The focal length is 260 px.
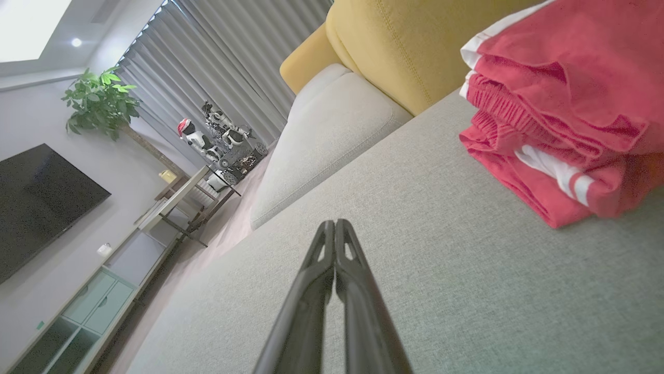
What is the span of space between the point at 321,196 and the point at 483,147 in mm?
257

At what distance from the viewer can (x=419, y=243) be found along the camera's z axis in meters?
0.233

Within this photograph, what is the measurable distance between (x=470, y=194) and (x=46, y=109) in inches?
158.68

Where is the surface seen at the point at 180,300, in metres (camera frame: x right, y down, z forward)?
(-0.335, 0.204, 0.560)

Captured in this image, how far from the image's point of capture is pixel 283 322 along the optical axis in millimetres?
63

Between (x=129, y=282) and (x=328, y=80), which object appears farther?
(x=129, y=282)

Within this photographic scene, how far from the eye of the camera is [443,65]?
0.493 m

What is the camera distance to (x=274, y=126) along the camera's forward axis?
3.809 m

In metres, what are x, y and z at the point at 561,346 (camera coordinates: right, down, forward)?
(0.125, 0.075, 0.134)

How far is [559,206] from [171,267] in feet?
9.916

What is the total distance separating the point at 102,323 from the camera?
5.833ft

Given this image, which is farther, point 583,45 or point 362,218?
point 362,218

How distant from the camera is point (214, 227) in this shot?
8.218ft

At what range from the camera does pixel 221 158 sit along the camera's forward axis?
133.50 inches

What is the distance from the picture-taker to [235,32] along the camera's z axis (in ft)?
10.470

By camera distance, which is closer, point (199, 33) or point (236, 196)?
point (236, 196)

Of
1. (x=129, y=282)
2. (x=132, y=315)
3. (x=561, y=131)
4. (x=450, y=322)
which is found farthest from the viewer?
(x=132, y=315)

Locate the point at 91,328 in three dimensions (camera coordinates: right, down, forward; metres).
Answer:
(-1.680, 0.841, 1.710)

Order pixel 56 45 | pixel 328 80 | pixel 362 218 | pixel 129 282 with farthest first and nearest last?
pixel 56 45
pixel 129 282
pixel 328 80
pixel 362 218

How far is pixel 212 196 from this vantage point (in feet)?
11.064

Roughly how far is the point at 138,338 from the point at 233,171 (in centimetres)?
215.3

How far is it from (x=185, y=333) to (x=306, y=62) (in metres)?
2.794

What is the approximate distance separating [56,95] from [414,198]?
4.214 metres
